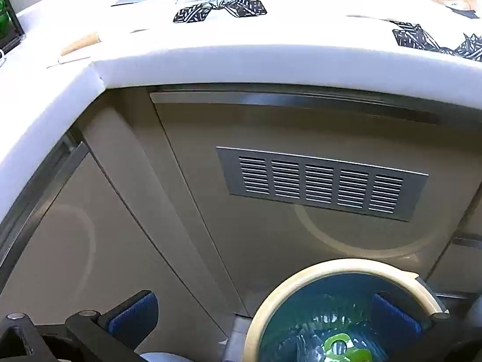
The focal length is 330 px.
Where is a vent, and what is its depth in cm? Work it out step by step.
Position in the image: (344, 186)
Edge pixels: (222, 167), (419, 197)
Size in the image = √((419 − 222)² + (197 − 167)²) = 199 px
True size ≈ 23.7 cm
Distance from the camera = focal length × true size ÷ size in the image = 330 × 23.7 ÷ 199 = 39.3 cm
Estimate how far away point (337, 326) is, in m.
0.591
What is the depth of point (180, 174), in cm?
43.7
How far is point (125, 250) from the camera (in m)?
0.413
